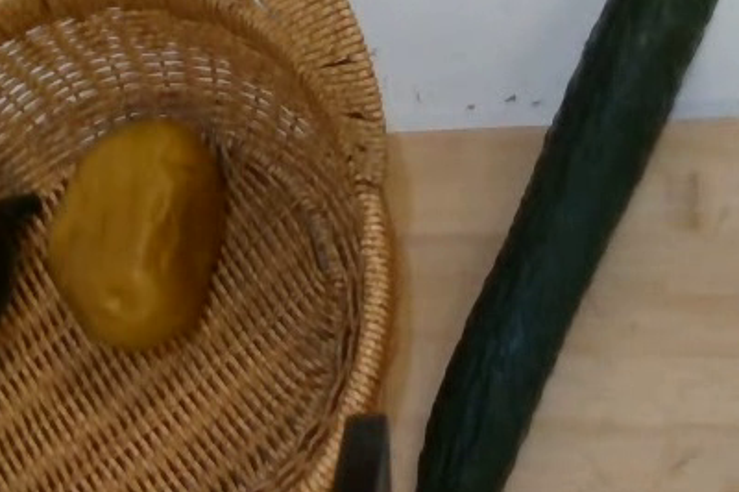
Query: What's the yellow vegetable's width?
Result: approx. 6.3 cm
Query: Which one is closer to the lens, the cucumber or the basket, in this image?
Result: the cucumber
Query: What's the end-to-end length of the yellow vegetable?
Result: approx. 9.0 cm
